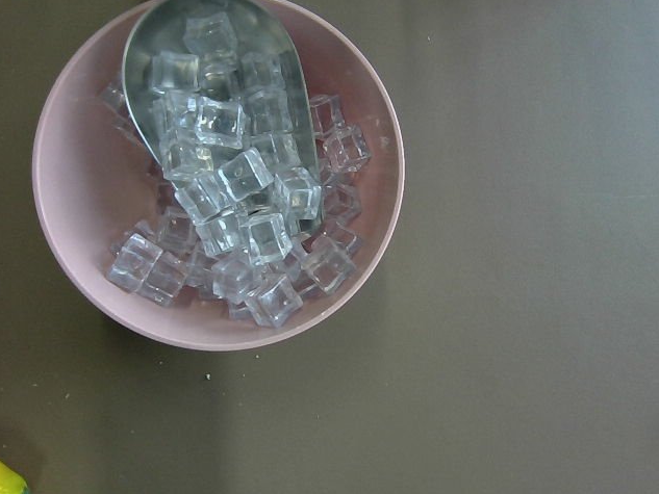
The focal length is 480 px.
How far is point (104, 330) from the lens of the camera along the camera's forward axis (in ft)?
1.14

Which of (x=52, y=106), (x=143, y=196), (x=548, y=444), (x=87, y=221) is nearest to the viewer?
(x=52, y=106)

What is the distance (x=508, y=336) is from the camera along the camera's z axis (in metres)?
0.37

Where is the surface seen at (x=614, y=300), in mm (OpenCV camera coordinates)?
(221, 41, 373)

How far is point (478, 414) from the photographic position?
1.185ft

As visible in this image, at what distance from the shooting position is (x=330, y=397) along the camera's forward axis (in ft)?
1.16

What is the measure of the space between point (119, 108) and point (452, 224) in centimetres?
24.5

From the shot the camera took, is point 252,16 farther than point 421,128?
No

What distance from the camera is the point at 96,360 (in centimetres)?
34.5

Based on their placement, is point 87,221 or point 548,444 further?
point 548,444

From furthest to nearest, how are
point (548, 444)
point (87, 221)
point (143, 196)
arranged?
1. point (548, 444)
2. point (143, 196)
3. point (87, 221)

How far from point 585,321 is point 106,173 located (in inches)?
14.22

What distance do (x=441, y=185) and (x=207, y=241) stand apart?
0.19 meters

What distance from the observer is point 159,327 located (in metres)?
0.27

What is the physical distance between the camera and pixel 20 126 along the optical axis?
353 millimetres

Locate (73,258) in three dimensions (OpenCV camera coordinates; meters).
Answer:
(-0.139, 0.006, 0.262)

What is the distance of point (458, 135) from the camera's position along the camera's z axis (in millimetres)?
374

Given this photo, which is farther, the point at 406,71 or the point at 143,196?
the point at 406,71

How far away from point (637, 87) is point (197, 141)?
349mm

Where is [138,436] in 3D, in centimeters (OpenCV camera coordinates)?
(-13.6, 13.5, 34.3)

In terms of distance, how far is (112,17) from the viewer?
36.3 centimetres

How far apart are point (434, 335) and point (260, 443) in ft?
0.49

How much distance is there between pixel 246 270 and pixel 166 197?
0.317 ft
